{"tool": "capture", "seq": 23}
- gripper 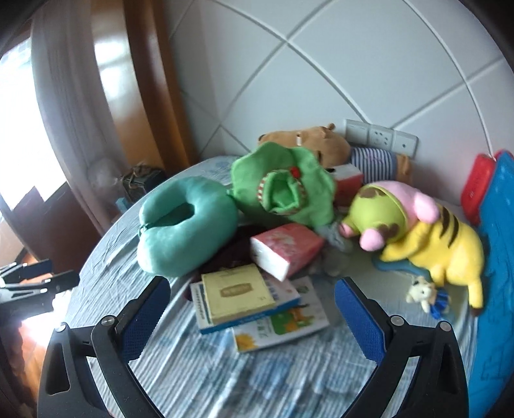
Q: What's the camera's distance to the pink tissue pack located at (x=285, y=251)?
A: The pink tissue pack located at (x=285, y=251) sits about 313 mm away.
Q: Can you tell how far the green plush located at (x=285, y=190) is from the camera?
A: 379 mm, roughly.
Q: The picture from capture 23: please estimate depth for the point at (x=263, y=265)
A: It's 338 mm away.
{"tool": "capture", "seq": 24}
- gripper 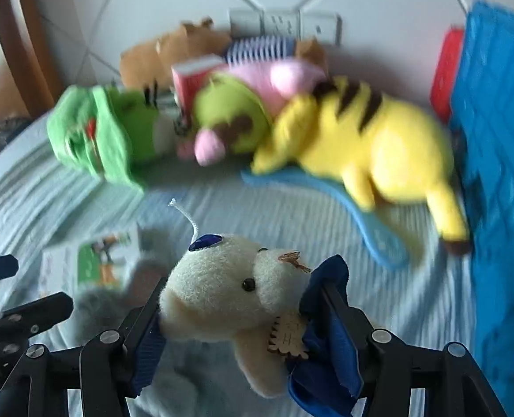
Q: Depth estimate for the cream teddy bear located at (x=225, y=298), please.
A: I'd say 94 mm.
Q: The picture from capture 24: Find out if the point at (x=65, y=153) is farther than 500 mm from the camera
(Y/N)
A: N
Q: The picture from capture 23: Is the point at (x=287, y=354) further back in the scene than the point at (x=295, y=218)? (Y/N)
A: N
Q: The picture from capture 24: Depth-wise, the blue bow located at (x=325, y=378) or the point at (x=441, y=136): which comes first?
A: That would be the blue bow located at (x=325, y=378).
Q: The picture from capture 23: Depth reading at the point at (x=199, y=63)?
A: Looks like 591 mm.
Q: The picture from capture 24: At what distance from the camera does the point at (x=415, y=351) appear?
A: It's about 67 mm away.
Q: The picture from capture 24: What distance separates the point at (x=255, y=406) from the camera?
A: I'd estimate 203 mm.
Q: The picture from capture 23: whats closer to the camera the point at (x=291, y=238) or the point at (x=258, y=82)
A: It looks like the point at (x=291, y=238) is nearer.
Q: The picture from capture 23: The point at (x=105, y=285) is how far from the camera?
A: About 371 mm.
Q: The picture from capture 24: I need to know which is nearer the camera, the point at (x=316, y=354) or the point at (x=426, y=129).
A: The point at (x=316, y=354), by the look of it.
